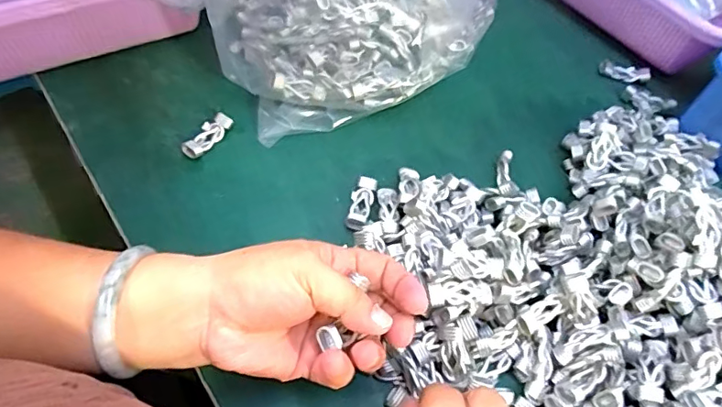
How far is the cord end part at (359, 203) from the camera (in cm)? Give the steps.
Edges: (366, 176), (354, 231)
Physical size ≈ 4.2 cm
Size in the image = √((366 − 354)² + (231 − 176)²) = 56 px
Focal length ≈ 520 px
Depth = focal length × physical size / size in the image = 520 × 4.2 / 56 = 39.0 cm
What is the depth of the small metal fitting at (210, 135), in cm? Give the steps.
Edges: (186, 157), (228, 116)
Physical size ≈ 4.6 cm
Size in the image = √((228 − 186)² + (157 − 116)²) = 59 px
Depth = focal length × physical size / size in the image = 520 × 4.6 / 59 = 40.5 cm
